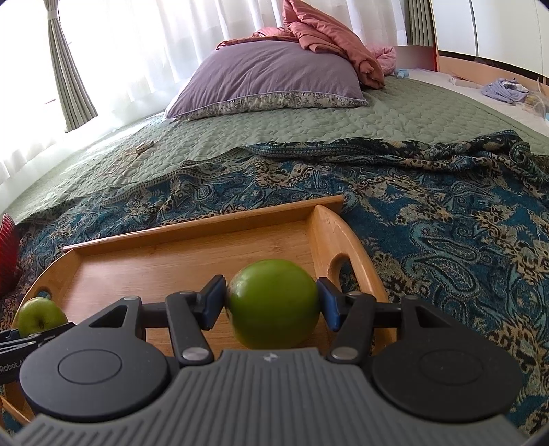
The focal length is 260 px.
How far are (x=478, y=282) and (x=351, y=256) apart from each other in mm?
119

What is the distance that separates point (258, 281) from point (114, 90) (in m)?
1.786

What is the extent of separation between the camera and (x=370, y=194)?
29.0cm

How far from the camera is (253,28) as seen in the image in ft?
3.801

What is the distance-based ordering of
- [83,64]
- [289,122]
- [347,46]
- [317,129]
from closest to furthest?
[317,129] → [289,122] → [347,46] → [83,64]

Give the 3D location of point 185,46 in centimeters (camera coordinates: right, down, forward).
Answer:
(-51.3, -102.9, 121.2)

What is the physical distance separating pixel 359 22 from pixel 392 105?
3.294 ft

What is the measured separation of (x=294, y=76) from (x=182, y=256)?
641 millimetres

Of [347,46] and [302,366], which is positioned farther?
[347,46]

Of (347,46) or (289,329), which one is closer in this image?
(289,329)

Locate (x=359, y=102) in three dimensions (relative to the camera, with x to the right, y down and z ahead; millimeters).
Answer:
(237, -317, 613)

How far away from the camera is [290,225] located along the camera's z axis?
0.261 metres

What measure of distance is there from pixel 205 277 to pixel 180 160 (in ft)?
1.256

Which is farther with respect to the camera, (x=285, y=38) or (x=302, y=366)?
(x=285, y=38)

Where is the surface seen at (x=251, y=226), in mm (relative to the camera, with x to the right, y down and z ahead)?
(-21, 8, 266)

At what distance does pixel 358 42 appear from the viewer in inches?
28.45

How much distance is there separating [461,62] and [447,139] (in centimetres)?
106.2

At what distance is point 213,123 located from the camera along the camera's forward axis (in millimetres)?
748

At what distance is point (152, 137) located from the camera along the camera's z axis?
82.0 centimetres

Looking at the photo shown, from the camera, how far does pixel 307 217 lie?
0.855 ft

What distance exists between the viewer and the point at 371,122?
1.669 feet

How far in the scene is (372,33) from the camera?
44.93 inches

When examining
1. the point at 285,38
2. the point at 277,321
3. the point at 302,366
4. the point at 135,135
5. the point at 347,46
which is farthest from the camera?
the point at 135,135
